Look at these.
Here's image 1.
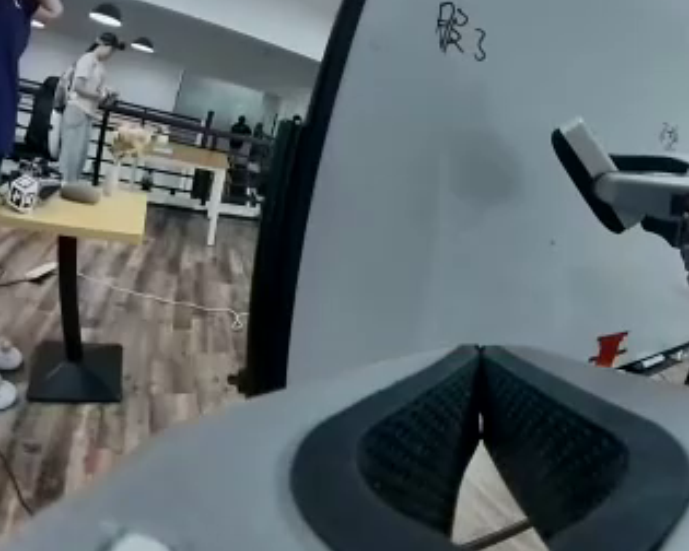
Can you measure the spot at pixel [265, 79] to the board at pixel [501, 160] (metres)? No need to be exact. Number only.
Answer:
4.65
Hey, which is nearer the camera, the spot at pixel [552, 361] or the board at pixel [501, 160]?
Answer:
spot at pixel [552, 361]
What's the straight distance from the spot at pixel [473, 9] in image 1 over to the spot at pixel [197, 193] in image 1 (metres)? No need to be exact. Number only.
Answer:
4.69
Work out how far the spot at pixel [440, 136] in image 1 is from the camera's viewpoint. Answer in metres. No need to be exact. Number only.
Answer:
0.32
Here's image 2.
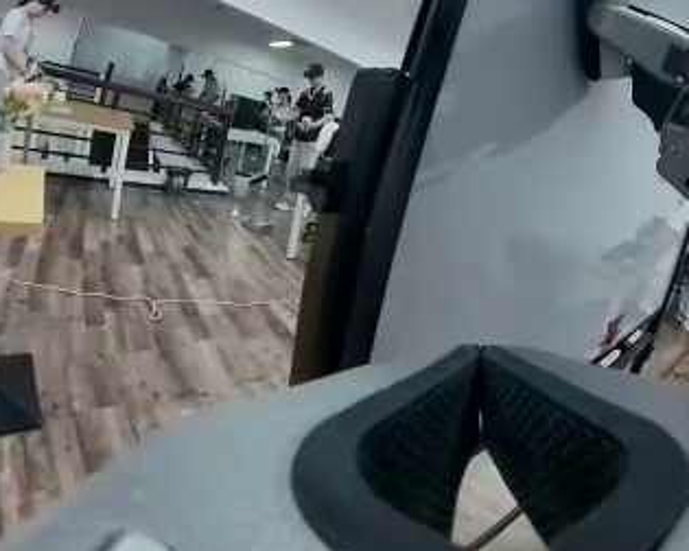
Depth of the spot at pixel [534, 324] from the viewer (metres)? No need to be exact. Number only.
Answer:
0.32
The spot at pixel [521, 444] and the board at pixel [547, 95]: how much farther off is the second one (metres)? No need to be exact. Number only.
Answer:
0.10
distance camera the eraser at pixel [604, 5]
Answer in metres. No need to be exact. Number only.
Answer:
0.12
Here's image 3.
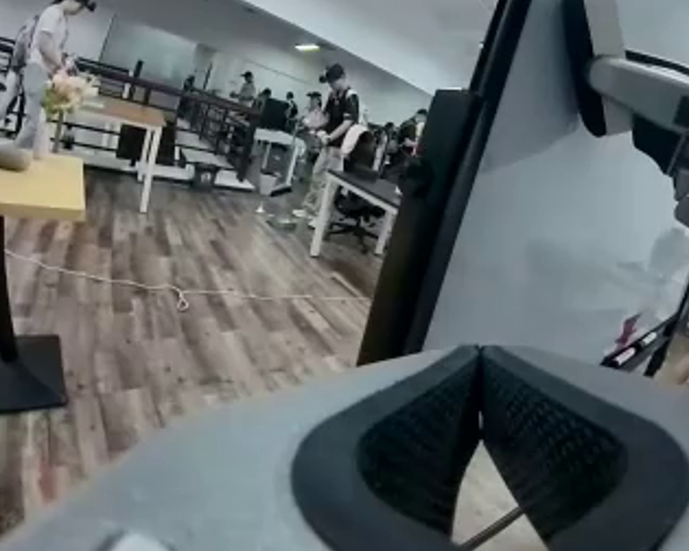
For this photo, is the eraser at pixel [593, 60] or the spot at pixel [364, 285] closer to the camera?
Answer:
eraser at pixel [593, 60]
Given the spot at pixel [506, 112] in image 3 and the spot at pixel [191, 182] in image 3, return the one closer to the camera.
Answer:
spot at pixel [506, 112] in image 3
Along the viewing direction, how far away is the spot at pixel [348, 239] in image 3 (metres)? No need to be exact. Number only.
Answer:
3.84
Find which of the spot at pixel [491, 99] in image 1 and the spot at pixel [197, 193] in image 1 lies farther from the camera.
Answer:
spot at pixel [197, 193] in image 1
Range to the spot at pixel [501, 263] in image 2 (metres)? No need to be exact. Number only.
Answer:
0.24
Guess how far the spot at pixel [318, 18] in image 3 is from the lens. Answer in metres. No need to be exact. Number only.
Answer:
3.52
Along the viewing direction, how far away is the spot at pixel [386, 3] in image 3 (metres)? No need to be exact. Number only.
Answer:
3.52
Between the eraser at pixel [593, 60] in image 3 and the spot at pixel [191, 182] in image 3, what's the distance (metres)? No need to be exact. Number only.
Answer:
4.52
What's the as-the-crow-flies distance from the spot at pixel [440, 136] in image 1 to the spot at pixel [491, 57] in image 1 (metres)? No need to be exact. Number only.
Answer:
0.12
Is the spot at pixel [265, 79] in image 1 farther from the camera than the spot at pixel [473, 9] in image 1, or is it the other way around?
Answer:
spot at pixel [265, 79] in image 1
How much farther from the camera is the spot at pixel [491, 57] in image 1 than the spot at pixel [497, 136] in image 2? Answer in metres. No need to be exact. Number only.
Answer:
0.11
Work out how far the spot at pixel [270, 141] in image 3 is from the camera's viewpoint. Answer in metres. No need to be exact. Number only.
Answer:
4.41
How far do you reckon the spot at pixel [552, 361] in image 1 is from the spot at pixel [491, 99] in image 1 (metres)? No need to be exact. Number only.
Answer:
0.33
